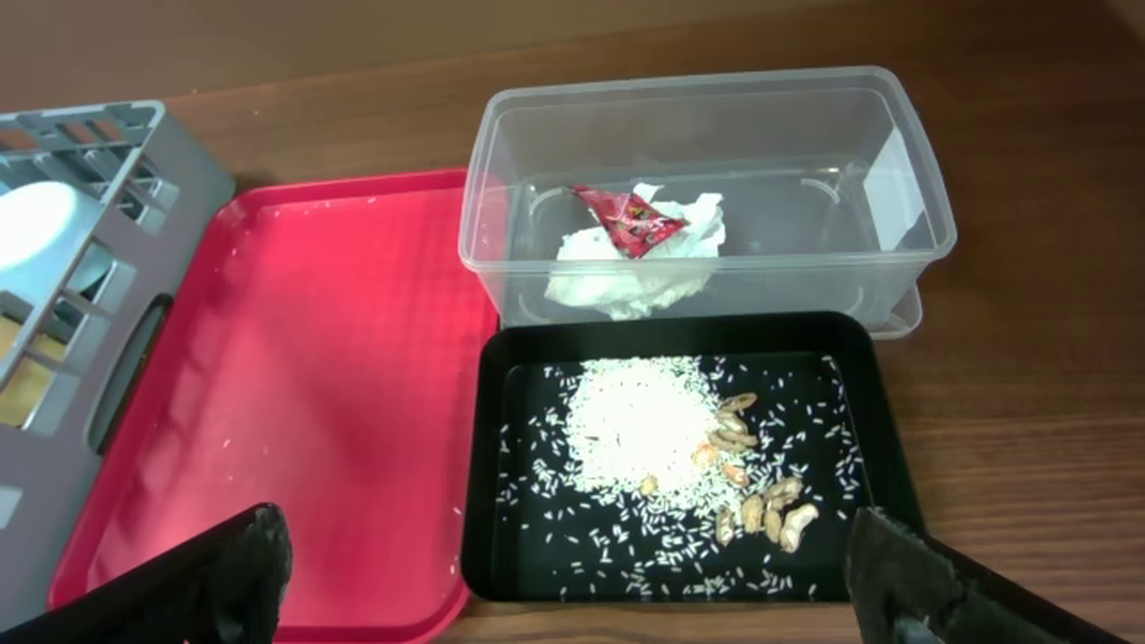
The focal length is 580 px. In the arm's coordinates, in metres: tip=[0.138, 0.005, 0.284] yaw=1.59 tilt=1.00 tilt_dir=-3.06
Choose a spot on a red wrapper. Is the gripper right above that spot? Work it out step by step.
Red wrapper: pixel (634, 222)
Going straight down, the gripper lands: below the picture
Error right in the picture ≈ 0.026 m
Error up in the picture ≈ 0.286 m
Picture right, in the arm's axes = (cos(yaw), sin(yaw)) = (cos(1.59), sin(1.59)) = (-0.019, 1.000)
Picture up, in the arm's axes = (-sin(yaw), cos(yaw)) = (-1.000, -0.019)
Move = error right * picture right + error up * picture up = 0.026 * (-0.019, 1.000) + 0.286 * (-1.000, -0.019) = (-0.286, 0.021) m
Target = tip + move = (0.138, 0.005) + (-0.286, 0.021) = (-0.148, 0.026) m
Length of the move = sqrt((-0.286)^2 + 0.021^2) = 0.287 m
Lined up (within 0.02 m)? 0.287 >= 0.02, so no
